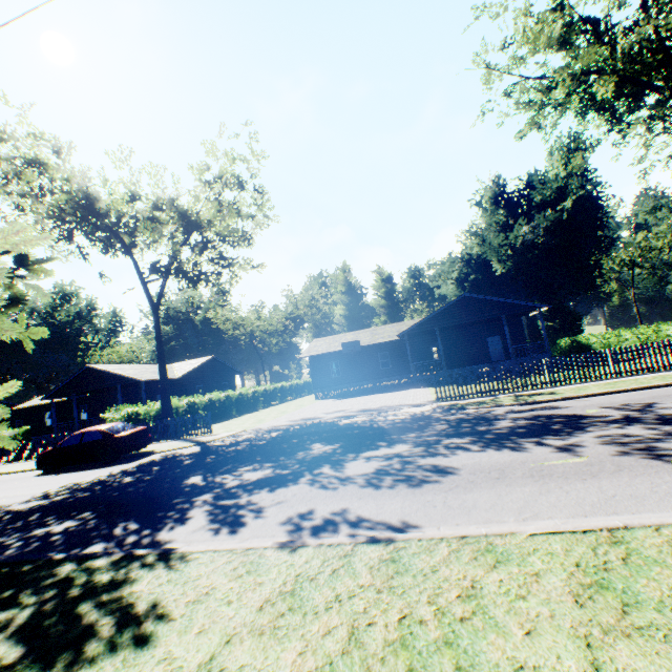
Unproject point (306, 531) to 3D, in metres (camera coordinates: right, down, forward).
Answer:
(-0.43, 2.82, 4.83)

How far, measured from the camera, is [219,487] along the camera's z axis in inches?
309

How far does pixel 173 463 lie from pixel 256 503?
279 inches

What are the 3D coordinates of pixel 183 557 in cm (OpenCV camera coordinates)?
(-202, 292, 444)

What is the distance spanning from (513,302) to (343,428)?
18791mm

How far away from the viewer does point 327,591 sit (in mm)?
3217

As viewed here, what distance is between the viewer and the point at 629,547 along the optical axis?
122 inches

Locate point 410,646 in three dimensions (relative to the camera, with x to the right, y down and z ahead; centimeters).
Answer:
(54, 225, 244)

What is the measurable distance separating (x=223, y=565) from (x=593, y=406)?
10.4m

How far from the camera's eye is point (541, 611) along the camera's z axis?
255 cm

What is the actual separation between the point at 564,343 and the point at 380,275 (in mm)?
43823

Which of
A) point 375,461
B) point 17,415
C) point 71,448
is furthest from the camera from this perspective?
point 17,415

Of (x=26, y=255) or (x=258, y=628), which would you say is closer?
(x=258, y=628)

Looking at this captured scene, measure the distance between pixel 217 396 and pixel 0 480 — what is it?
49.6 ft

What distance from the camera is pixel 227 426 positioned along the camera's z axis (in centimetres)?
2214

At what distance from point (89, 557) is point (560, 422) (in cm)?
1000

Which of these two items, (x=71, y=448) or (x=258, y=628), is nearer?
(x=258, y=628)

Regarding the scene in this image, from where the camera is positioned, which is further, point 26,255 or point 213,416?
point 213,416

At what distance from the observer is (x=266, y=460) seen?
9906mm

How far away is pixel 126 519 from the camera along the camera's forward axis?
265 inches

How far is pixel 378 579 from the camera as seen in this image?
3275 millimetres

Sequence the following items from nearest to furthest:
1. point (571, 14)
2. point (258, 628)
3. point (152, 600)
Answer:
point (258, 628) < point (152, 600) < point (571, 14)

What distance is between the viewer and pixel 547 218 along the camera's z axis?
34.7 meters
